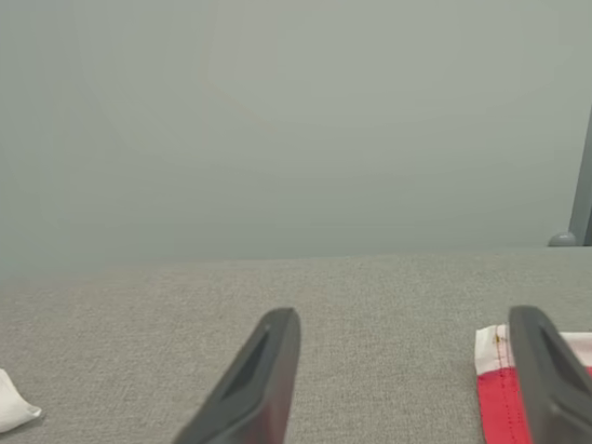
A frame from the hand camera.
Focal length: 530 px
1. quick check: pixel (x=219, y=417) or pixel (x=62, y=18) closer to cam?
pixel (x=219, y=417)
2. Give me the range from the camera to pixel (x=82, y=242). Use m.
0.783 meters
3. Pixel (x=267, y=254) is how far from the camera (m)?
0.765 meters
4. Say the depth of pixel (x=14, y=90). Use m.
0.705 meters
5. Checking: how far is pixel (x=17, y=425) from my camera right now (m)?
0.287 meters
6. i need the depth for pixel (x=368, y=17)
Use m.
0.624 meters
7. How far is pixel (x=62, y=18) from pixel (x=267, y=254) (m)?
0.352 meters
